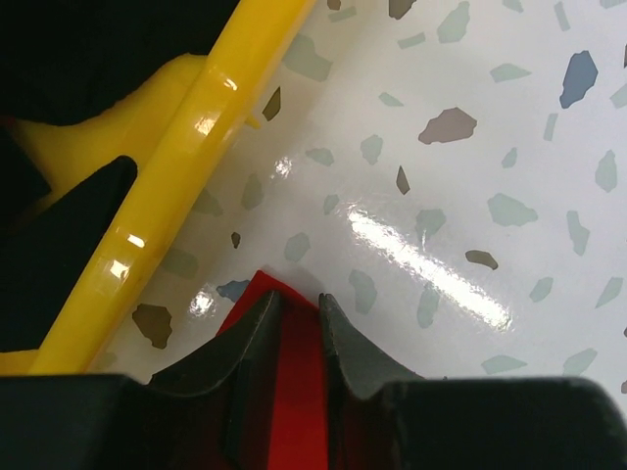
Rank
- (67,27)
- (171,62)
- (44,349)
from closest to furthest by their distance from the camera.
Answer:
(44,349) < (67,27) < (171,62)

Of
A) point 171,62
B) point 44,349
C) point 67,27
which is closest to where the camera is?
point 44,349

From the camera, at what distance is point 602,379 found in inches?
6.25

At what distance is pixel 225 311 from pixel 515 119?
0.448 feet

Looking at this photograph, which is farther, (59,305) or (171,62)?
(171,62)

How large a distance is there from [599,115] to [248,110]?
0.138 m

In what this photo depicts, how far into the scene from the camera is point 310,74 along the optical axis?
0.144m

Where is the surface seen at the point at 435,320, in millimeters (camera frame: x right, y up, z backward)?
(47, -34, -155)

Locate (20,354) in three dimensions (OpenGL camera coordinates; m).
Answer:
(-0.121, -0.047, -0.152)

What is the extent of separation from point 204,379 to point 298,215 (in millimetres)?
88

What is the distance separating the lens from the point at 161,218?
88mm

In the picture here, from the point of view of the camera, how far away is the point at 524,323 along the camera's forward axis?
0.156 metres

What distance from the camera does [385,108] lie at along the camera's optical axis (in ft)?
0.478

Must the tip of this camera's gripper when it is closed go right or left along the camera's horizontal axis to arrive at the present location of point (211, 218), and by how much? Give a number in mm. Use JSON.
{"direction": "left", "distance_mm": 34}

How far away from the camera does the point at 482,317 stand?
0.155m

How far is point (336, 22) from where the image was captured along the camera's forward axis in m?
0.142

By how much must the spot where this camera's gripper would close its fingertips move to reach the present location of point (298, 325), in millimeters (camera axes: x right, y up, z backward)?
(0, -10, -3)

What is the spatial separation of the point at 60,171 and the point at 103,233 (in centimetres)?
6.9

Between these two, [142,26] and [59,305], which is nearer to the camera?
[59,305]

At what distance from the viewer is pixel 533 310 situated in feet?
0.509

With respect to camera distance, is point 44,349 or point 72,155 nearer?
point 44,349

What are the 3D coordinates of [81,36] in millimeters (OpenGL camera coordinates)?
(-74, 63, -117)

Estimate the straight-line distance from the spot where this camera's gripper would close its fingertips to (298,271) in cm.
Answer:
1.2

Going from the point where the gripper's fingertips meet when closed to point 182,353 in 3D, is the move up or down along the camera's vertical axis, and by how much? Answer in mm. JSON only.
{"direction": "down", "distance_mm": 23}

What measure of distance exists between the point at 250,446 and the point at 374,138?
4.46 inches

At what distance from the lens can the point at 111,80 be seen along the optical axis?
0.127 m
